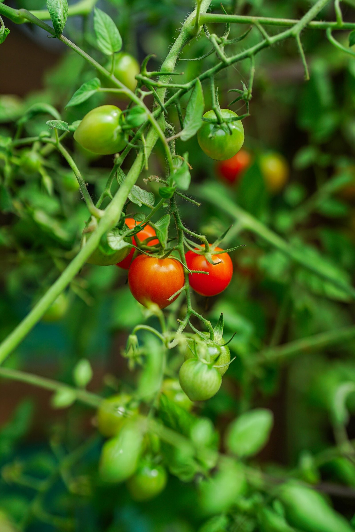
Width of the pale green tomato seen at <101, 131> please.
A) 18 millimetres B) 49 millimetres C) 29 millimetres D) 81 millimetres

C) 29 millimetres

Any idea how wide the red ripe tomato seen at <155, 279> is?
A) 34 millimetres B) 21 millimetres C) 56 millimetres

A) 34 millimetres

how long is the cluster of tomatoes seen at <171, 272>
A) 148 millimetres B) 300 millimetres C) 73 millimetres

C) 73 millimetres

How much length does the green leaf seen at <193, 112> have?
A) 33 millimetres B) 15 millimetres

A) 33 millimetres

